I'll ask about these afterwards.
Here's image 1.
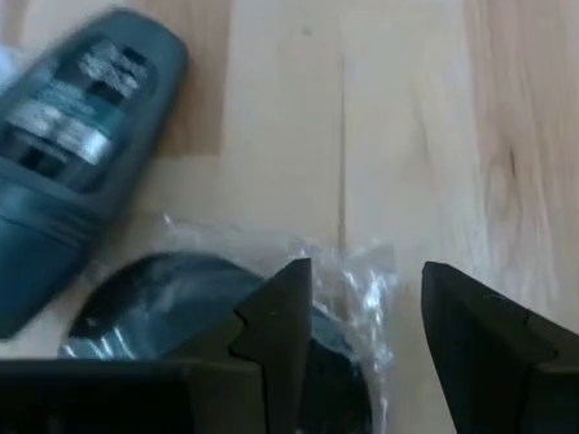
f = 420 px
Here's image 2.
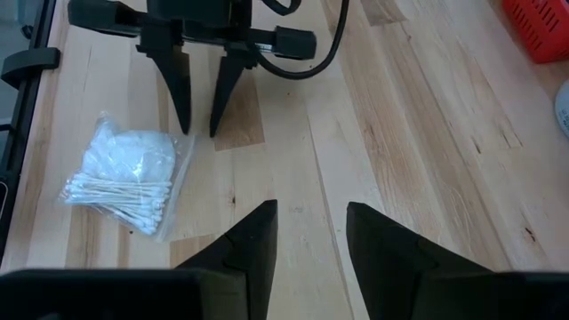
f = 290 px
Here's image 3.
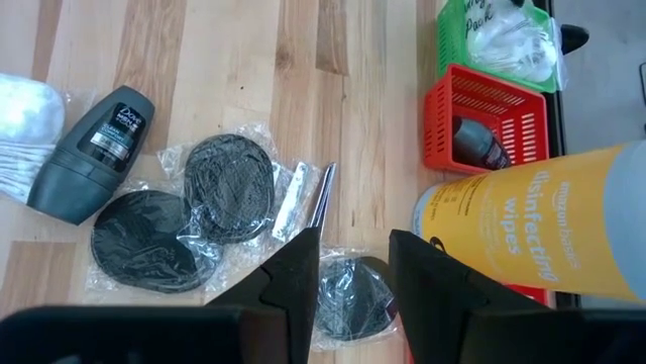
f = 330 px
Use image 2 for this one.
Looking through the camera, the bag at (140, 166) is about 24.0 cm away.
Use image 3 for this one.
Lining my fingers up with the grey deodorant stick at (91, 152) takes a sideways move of 17.0 cm left.
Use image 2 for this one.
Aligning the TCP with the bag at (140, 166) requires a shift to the left.
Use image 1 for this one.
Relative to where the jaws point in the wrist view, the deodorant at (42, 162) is 2.7 cm up.
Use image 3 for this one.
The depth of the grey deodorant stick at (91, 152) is 22.1 cm.
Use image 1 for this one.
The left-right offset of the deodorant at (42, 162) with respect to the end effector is 8.7 cm left.
